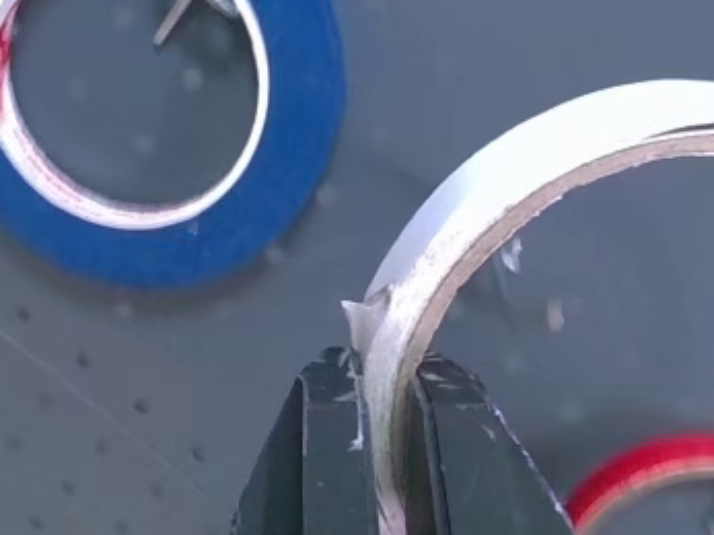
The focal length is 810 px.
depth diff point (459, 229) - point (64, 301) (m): -0.151
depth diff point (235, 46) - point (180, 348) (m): -0.035
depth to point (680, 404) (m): 0.242
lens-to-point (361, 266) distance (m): 0.241
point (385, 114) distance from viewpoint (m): 0.227
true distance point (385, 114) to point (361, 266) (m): 0.044
